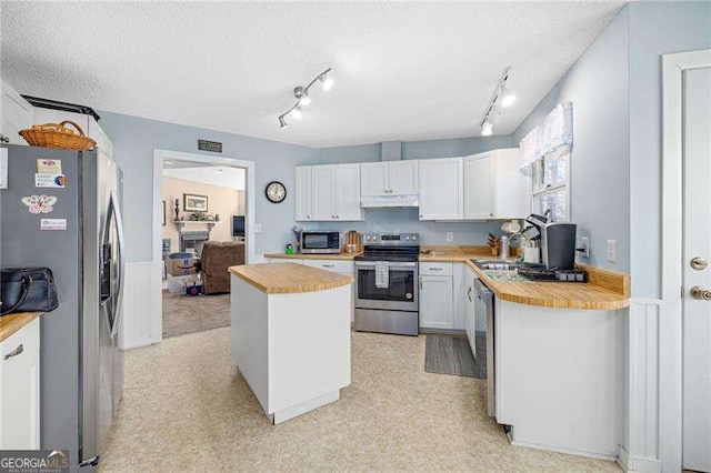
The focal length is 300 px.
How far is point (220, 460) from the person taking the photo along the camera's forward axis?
1585 mm

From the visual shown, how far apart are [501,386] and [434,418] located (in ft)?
1.65

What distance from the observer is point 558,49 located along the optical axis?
6.43ft

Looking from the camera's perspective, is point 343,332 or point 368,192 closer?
point 343,332

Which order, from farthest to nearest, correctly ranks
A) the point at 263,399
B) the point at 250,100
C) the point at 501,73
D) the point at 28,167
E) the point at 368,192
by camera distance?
the point at 368,192
the point at 250,100
the point at 501,73
the point at 263,399
the point at 28,167

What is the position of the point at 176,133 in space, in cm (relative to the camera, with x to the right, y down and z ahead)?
(-203, -116, 338)

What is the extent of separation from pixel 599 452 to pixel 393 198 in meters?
2.93

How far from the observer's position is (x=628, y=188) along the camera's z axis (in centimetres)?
151

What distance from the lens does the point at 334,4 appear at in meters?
1.58

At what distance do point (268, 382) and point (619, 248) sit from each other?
210cm

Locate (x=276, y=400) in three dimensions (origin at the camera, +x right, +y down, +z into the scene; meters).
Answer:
(-0.48, 1.00, 1.82)

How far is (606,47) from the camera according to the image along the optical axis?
1.72 m

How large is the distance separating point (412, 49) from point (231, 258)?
4.61 metres

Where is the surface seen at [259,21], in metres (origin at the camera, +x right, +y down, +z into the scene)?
(-0.55, -1.23, 1.71)

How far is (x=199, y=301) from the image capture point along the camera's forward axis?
4934 mm

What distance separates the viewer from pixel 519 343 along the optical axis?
5.44 ft

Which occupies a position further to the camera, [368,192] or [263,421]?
[368,192]

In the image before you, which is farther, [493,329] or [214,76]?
[214,76]

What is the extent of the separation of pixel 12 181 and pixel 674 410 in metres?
3.29

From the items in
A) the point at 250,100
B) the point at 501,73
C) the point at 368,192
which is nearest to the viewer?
the point at 501,73

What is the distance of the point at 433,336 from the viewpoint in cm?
339

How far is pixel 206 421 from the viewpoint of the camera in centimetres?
191

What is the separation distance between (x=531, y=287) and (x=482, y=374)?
0.93 meters
